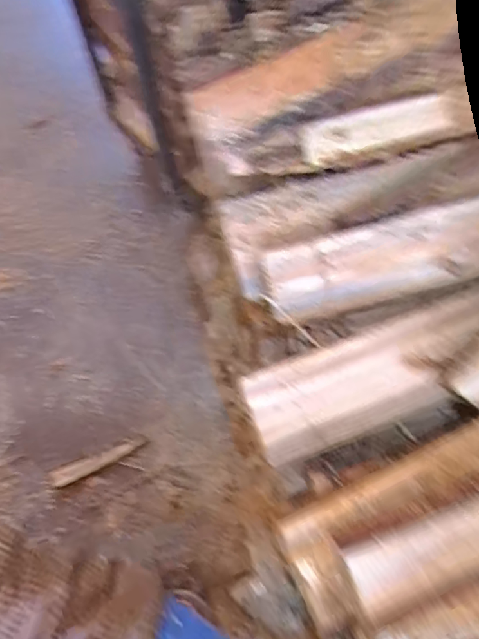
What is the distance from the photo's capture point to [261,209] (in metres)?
0.432

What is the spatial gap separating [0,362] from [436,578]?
1322 mm

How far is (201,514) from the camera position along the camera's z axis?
1142 mm

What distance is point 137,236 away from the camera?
1533 mm

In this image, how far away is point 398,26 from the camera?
378 millimetres

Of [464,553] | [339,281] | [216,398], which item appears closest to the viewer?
[464,553]

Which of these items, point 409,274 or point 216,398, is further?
point 216,398

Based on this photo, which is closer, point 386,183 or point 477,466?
point 477,466

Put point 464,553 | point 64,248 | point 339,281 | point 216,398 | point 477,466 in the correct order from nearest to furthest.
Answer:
point 464,553 < point 477,466 < point 339,281 < point 216,398 < point 64,248

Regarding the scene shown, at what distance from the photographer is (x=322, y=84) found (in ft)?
1.266

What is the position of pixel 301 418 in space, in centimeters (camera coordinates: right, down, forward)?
(4.9, 7.8, 38.0)

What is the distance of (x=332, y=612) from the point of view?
1.019 ft

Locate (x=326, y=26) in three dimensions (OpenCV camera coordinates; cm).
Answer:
(6.8, -22.9, 37.9)

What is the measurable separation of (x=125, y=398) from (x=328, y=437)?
98.7cm

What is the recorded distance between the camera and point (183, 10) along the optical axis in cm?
52.7

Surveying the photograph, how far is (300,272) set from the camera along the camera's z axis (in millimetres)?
420

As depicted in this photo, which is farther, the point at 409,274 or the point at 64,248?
the point at 64,248

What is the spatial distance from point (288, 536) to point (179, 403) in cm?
95.4

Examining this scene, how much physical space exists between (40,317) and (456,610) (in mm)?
1337

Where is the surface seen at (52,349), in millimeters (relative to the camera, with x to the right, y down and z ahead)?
(-529, 85, 1367)

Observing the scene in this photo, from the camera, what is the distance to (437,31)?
1.290ft

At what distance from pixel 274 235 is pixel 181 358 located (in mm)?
909

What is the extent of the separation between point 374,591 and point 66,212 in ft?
4.963
